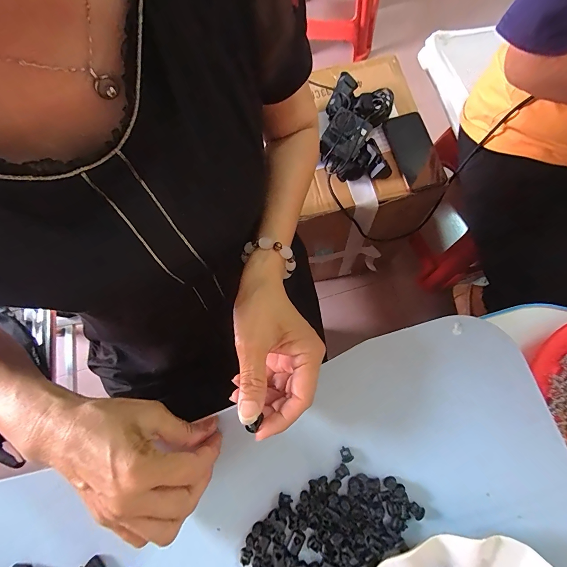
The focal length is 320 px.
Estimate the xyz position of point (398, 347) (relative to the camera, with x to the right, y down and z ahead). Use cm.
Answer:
(10.3, 5.8, 28.6)

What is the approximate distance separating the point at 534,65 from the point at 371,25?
1.008 meters

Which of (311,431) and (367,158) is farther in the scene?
(367,158)

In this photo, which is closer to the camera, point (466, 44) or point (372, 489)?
point (372, 489)

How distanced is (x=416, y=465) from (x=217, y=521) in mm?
174

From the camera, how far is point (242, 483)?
0.915ft

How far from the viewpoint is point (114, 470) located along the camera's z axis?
217mm

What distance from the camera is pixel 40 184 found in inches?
6.67

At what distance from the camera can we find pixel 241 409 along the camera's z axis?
0.239 m

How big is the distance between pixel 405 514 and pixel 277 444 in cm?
11.4

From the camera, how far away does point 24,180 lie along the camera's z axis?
16.5 cm

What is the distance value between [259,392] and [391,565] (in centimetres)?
15.5

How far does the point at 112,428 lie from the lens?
0.233m

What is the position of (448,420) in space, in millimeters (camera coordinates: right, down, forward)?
(139, 115, 269)

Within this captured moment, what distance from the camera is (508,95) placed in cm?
47.9

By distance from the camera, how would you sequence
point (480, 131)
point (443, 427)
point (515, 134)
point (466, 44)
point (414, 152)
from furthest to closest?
point (414, 152) > point (466, 44) > point (480, 131) > point (515, 134) > point (443, 427)

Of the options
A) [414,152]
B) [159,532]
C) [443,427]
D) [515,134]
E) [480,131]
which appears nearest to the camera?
[159,532]

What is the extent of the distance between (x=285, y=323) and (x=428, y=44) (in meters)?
0.780

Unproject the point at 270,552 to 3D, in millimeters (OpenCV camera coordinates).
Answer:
(-11, 217, 257)

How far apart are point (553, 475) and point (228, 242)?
13.64 inches

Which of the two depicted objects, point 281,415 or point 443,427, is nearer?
point 281,415

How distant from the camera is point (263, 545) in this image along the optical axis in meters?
0.259

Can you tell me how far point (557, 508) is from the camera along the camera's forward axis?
0.242 meters
